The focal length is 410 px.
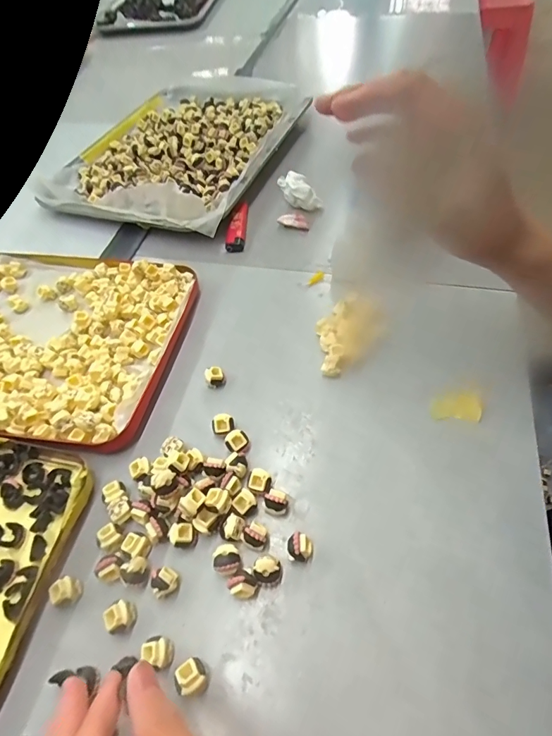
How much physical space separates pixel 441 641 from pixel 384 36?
2376mm

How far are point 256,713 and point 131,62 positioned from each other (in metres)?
1.328

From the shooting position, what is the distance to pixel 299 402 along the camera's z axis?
0.329m

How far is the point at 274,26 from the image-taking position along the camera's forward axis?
33.56 inches

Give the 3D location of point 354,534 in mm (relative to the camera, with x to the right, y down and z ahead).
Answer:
(51, 107, 267)

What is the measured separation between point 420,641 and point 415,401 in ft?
0.514

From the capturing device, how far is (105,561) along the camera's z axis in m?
0.259

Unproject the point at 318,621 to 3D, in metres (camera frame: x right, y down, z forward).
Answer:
(0.025, 0.147, 0.241)

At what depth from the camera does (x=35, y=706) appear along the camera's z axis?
0.224m

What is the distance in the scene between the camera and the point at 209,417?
1.065 ft

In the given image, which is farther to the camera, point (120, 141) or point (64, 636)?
point (120, 141)

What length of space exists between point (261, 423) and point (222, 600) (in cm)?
12.3

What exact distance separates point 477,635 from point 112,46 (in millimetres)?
1346

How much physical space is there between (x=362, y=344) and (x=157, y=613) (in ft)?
0.786

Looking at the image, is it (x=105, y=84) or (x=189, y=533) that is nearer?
(x=189, y=533)

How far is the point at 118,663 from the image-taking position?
0.229m

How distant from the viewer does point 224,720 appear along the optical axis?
218mm

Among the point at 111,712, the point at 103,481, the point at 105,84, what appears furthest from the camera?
the point at 105,84

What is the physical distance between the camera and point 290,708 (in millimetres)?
220

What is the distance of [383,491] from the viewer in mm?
283

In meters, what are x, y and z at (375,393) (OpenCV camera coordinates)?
(0.079, 0.020, 0.327)

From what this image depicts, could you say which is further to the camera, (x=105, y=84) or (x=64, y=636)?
(x=105, y=84)

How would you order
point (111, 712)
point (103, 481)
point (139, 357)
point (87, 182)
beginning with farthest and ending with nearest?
point (87, 182) > point (139, 357) > point (103, 481) > point (111, 712)
